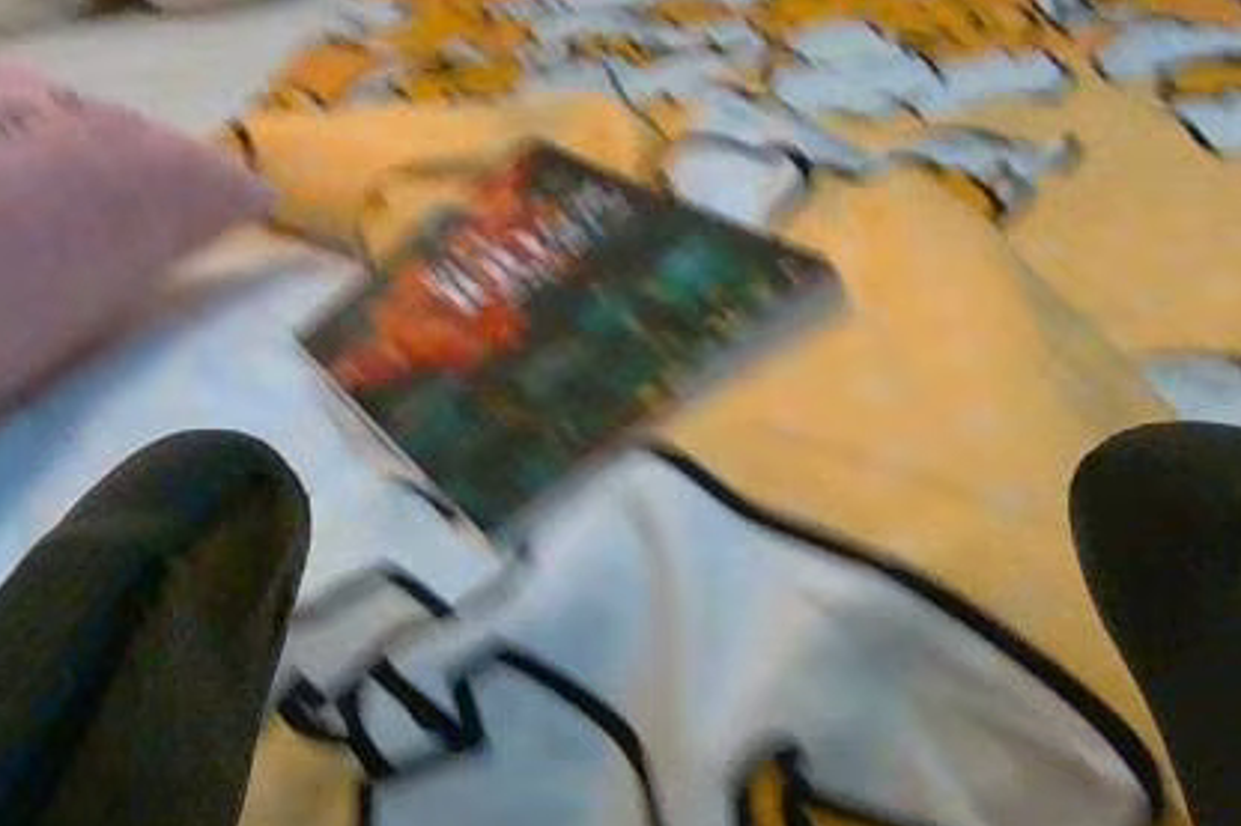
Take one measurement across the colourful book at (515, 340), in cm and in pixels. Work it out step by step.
Physical size ~ 14.2 cm
Endpoints: (385, 435), (697, 210)
Size in the image = sqrt((697 - 385)**2 + (435 - 210)**2) = 385 px
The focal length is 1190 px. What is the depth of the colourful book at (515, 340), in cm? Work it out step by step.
Distance = focal length * physical size / size in the image = 1190 * 14.2 / 385 = 43.9 cm
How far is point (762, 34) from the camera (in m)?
0.918
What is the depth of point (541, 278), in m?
0.459
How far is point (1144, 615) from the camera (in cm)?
9.3
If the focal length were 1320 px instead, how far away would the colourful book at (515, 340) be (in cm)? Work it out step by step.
Distance = focal length * physical size / size in the image = 1320 * 14.2 / 385 = 48.7 cm
